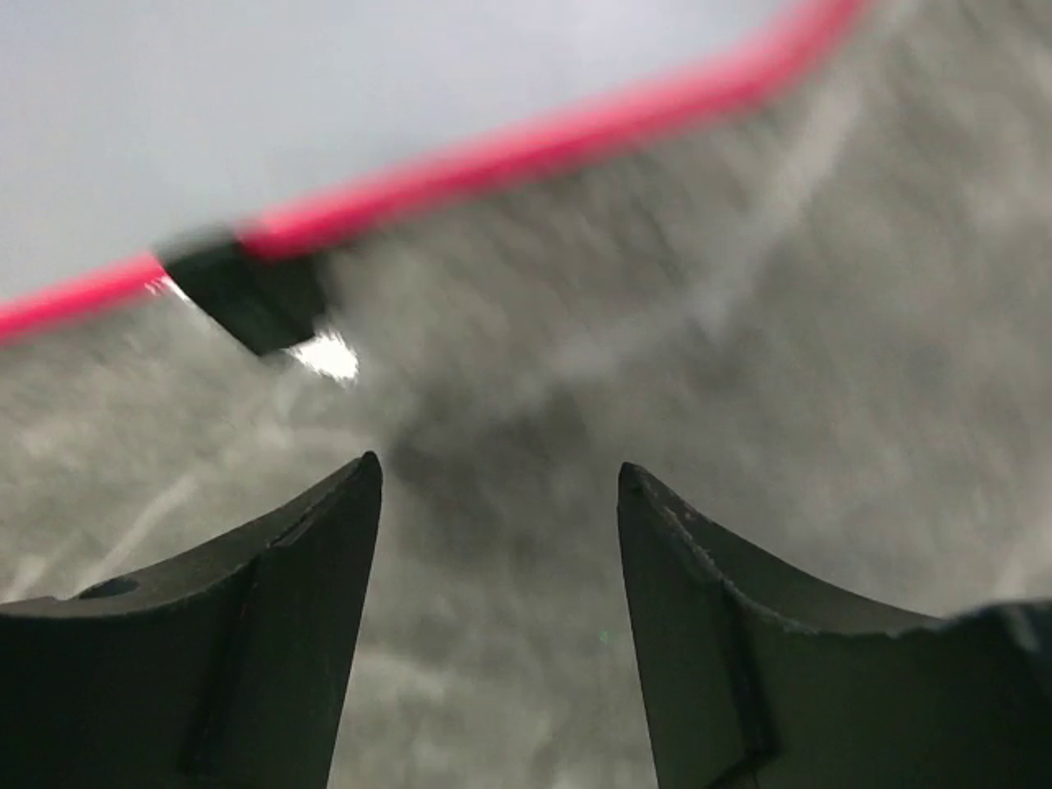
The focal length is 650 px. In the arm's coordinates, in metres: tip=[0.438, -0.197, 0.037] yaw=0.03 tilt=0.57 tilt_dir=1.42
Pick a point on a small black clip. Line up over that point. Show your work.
Small black clip: at (268, 303)
Where the gripper would land: (494, 451)
Offset right in the picture ≈ -0.043 m
Offset up in the picture ≈ 0.042 m
Picture right, in the arm's axes = (cos(yaw), sin(yaw)) = (cos(0.03), sin(0.03)) = (1.000, 0.030)
Picture up, in the arm's axes = (-sin(yaw), cos(yaw)) = (-0.030, 1.000)
Move = offset right × picture right + offset up × picture up = -0.043 × (1.000, 0.030) + 0.042 × (-0.030, 1.000) = (-0.044, 0.041) m
Goal = tip + move = (0.438, -0.197) + (-0.044, 0.041) = (0.394, -0.156) m
Length of the move = √((-0.044)² + 0.041²) = 0.060 m
Lined up before the move (within 0.02 m)? 0.060 ≥ 0.02, so no
